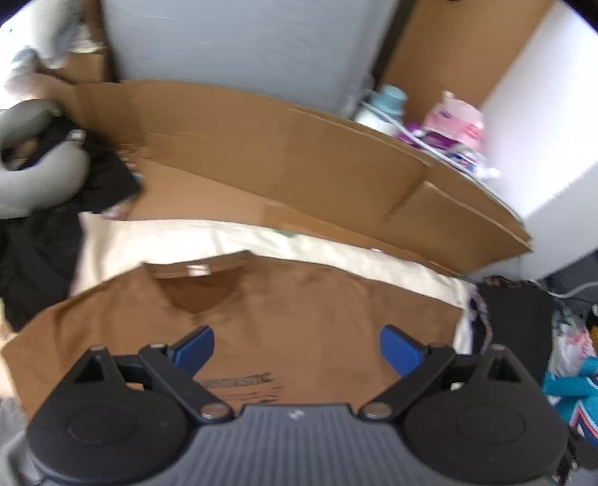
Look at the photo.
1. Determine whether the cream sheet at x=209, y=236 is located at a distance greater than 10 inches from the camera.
yes
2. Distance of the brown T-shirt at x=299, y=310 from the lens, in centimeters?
42.9 centimeters
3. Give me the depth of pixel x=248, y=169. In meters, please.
0.445 meters
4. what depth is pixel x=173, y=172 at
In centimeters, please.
49.6 centimeters
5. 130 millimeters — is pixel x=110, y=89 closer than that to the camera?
no
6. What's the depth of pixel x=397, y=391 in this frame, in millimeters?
66 millimeters
